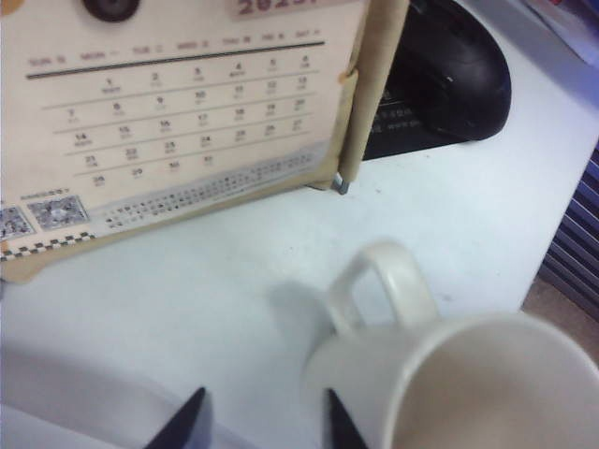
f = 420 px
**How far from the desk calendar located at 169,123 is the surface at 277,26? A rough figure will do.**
5 centimeters

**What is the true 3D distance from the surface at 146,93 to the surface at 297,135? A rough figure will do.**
7 centimeters

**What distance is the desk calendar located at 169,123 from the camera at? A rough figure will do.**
16 centimeters

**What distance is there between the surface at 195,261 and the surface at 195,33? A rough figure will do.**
12 centimeters

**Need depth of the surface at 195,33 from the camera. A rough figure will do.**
13 centimeters

